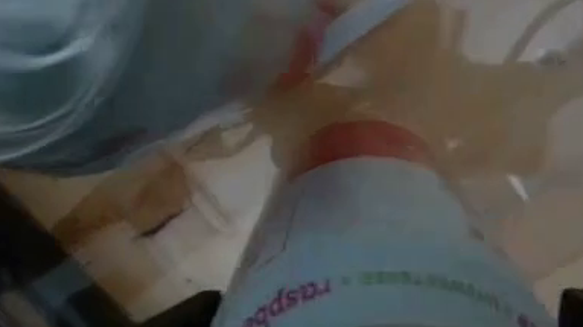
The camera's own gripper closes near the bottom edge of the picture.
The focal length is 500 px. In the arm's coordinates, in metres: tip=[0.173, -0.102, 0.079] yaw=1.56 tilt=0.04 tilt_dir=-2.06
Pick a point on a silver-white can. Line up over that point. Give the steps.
Silver-white can: at (382, 317)
Spot straight below the gripper: (387, 315)
Error right in the image ≈ -0.002 m
Error up in the image ≈ 0.020 m
Image right, in the arm's axes = (cos(yaw), sin(yaw)) = (cos(1.56), sin(1.56)) = (0.011, 1.000)
Image up, in the arm's axes = (-sin(yaw), cos(yaw)) = (-1.000, 0.011)
Move = error right × image right + error up × image up = -0.002 × (0.011, 1.000) + 0.020 × (-1.000, 0.011) = (-0.020, -0.002) m
New position = tip + move = (0.173, -0.102) + (-0.020, -0.002) = (0.153, -0.104) m
Length of the move = √((-0.020)² + (-0.002)²) = 0.02010 m
Already lined up (within 0.02 m)? 0.02010 ≥ 0.02, so no
